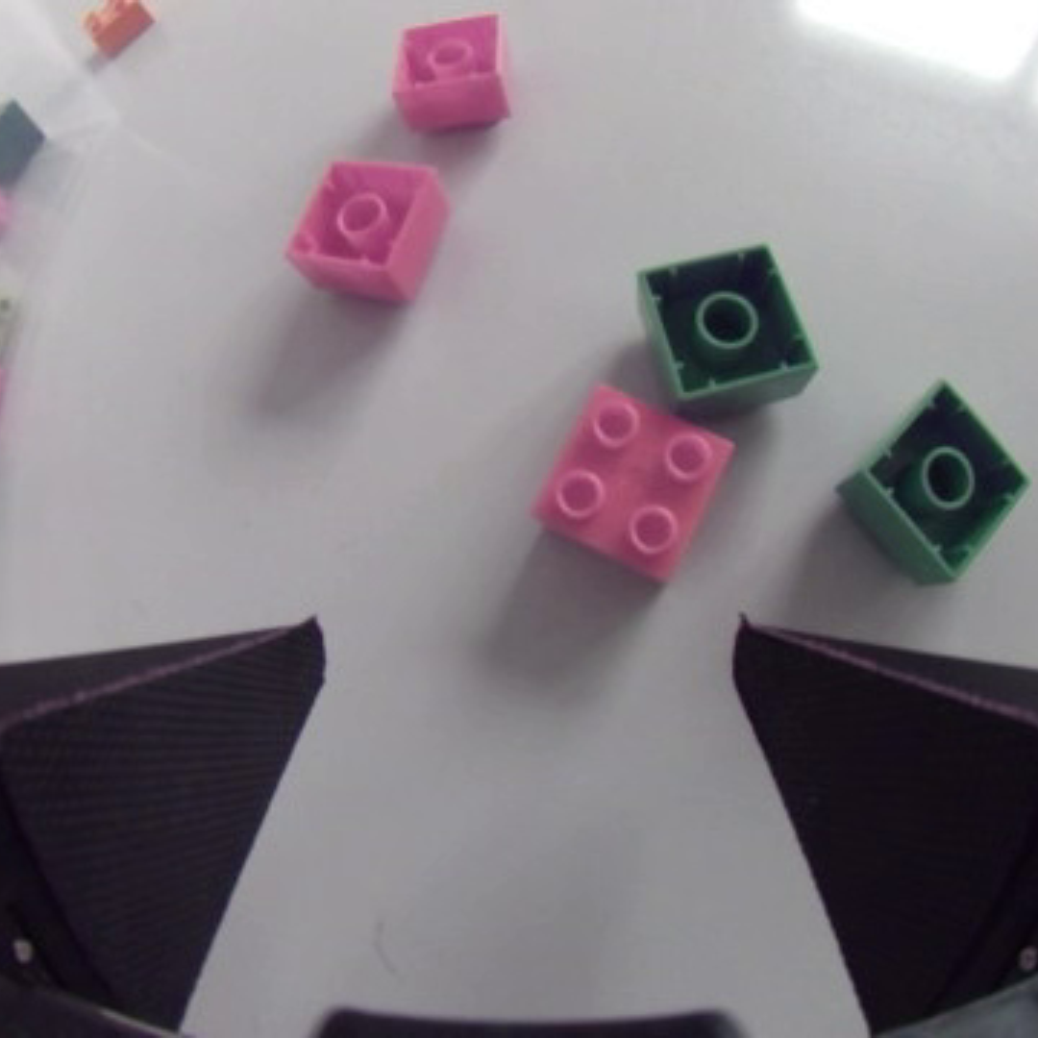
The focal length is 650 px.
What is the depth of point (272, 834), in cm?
14.3
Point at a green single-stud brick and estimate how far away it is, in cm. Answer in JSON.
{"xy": [728, 321], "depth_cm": 13.8}
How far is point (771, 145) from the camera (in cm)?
16.4
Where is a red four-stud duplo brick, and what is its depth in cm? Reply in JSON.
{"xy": [638, 482], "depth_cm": 12.9}
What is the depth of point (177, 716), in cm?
6.8
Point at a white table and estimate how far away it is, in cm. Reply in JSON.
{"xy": [497, 837], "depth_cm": 13.6}
